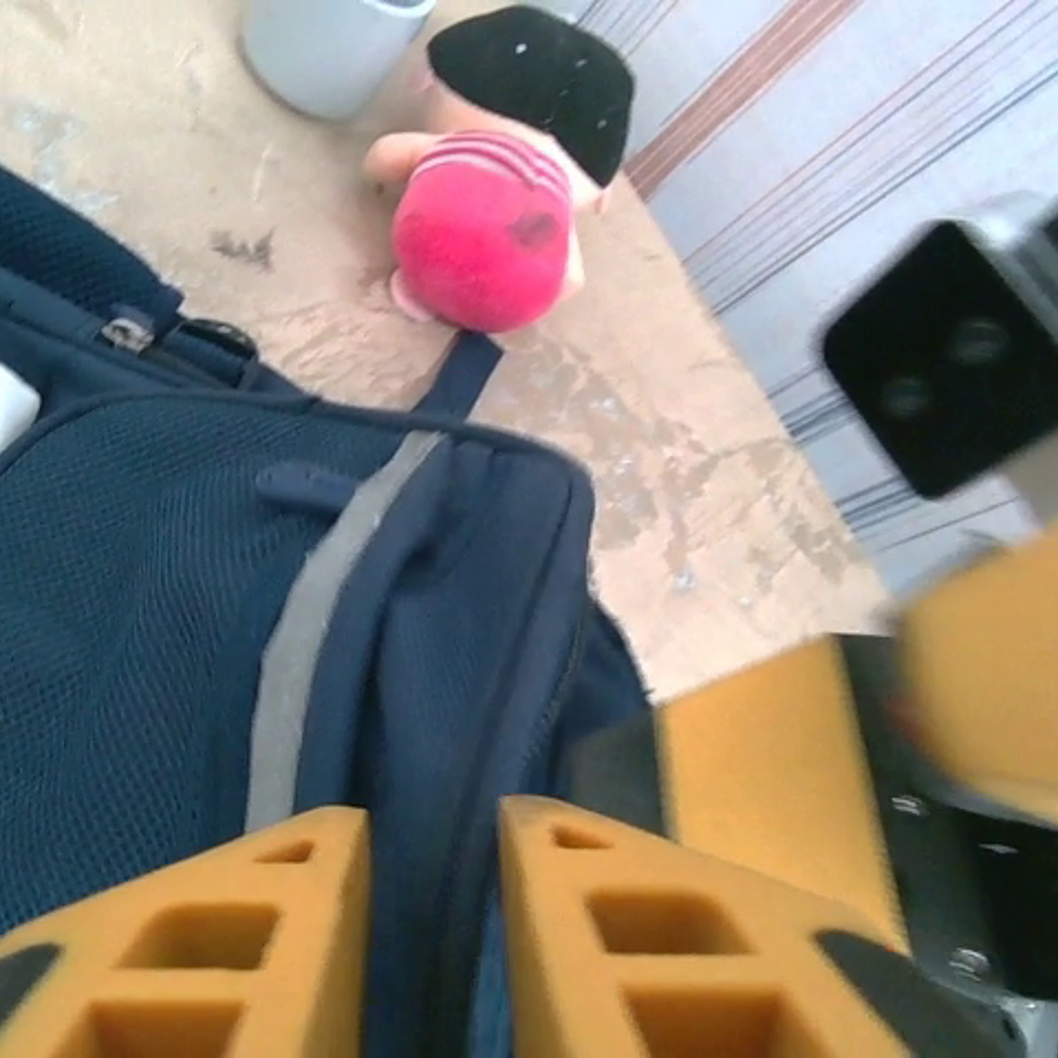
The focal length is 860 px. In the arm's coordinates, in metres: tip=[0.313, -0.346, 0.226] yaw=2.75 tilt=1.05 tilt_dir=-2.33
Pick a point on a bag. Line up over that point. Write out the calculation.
Bag: pixel (87, 600)
Where the gripper would land: (47, 923)
Offset right in the picture ≈ -0.022 m (measured parallel to the ground, though from here the point appears right of the landing spot)
Offset up in the picture ≈ 0.062 m
Picture right, in the arm's axes = (cos(yaw), sin(yaw)) = (cos(2.75), sin(2.75)) = (-0.924, 0.382)
Picture up, in the arm's axes = (-sin(yaw), cos(yaw)) = (-0.382, -0.924)
Move = offset right * picture right + offset up * picture up = -0.022 * (-0.924, 0.382) + 0.062 * (-0.382, -0.924) = (-0.003, -0.066) m
Goal = tip + move = (0.313, -0.346) + (-0.003, -0.066) = (0.310, -0.412) m
Length of the move = sqrt((-0.003)^2 + (-0.066)^2) = 0.066 m
Lined up to begin with (within 0.02 m)? 0.066 >= 0.02, so no
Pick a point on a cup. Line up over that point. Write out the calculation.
Cup: pixel (322, 54)
Where the gripper would land: (47, 923)
Offset right in the picture ≈ 0.039 m
Offset up in the picture ≈ 0.372 m
Picture right, in the arm's axes = (cos(yaw), sin(yaw)) = (cos(2.75), sin(2.75)) = (-0.924, 0.382)
Picture up, in the arm's axes = (-sin(yaw), cos(yaw)) = (-0.382, -0.924)
Move = offset right * picture right + offset up * picture up = 0.039 * (-0.924, 0.382) + 0.372 * (-0.382, -0.924) = (-0.178, -0.329) m
Goal = tip + move = (0.313, -0.346) + (-0.178, -0.329) = (0.135, -0.675) m
Length of the move = sqrt((-0.178)^2 + (-0.329)^2) = 0.374 m
Lined up to begin with (within 0.02 m)? 0.374 >= 0.02, so no
